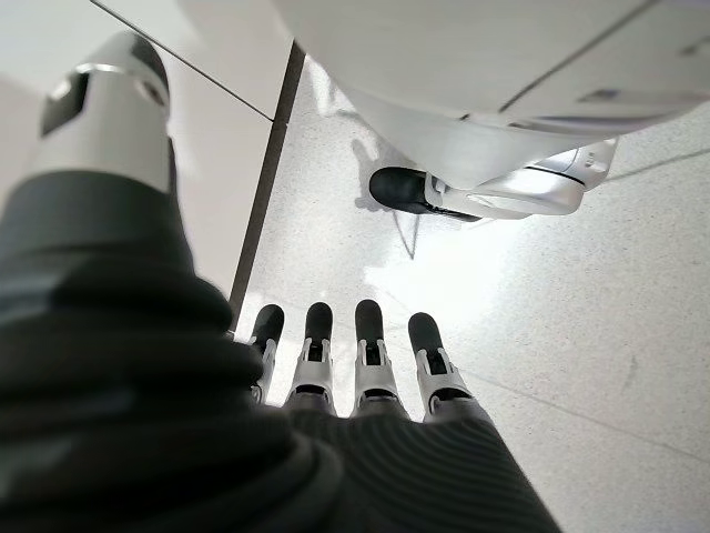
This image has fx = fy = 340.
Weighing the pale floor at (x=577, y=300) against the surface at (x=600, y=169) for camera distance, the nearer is the surface at (x=600, y=169).
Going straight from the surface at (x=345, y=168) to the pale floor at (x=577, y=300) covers 420 mm.
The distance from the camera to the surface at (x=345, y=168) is 606 mm.
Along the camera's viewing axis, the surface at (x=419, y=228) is 585 mm out.
